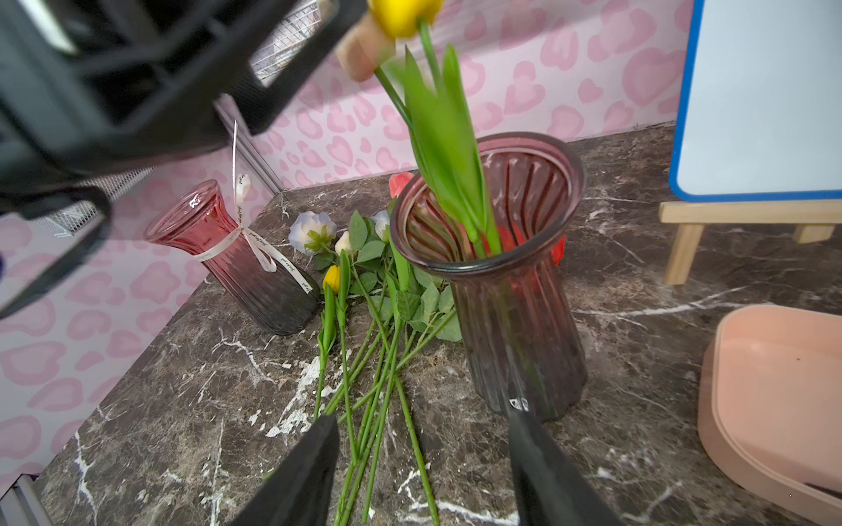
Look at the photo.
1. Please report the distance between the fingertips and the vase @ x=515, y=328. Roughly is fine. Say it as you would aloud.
one hundred eight millimetres
